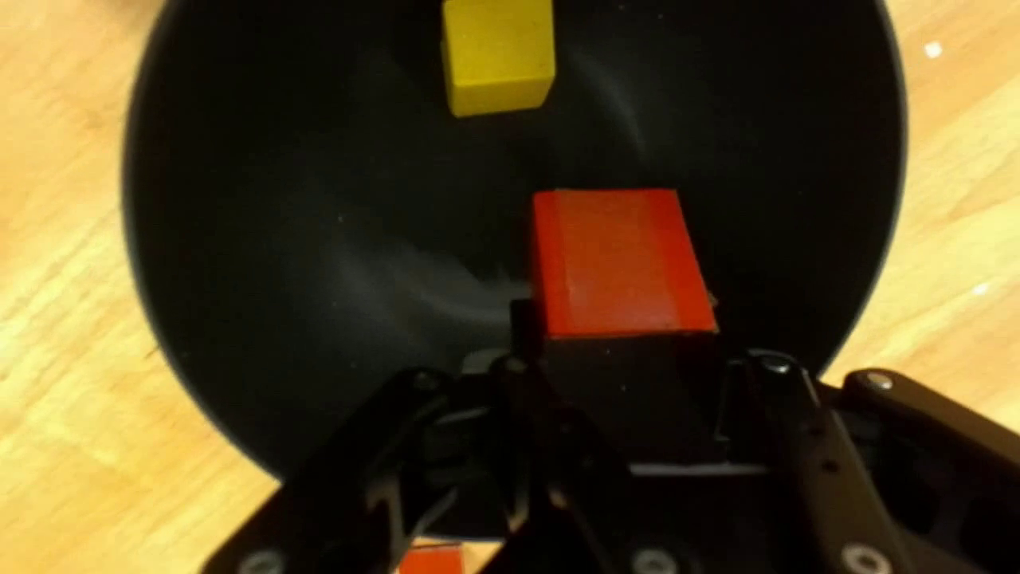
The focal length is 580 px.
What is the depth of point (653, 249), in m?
0.154
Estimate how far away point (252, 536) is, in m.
0.079
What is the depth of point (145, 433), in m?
0.207
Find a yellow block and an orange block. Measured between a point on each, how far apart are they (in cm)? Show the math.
Yellow block: at (497, 30), depth ≈ 14.8 cm
Orange block: at (617, 281), depth ≈ 14.8 cm
Gap in the image plane ≈ 7.1 cm
Depth gap = 14.8 − 14.8 = 0.0 cm
Straight-line distance = √(gap in the image plane² + depth gap²) = √(7.1² + 0.0²) = 7.1 cm
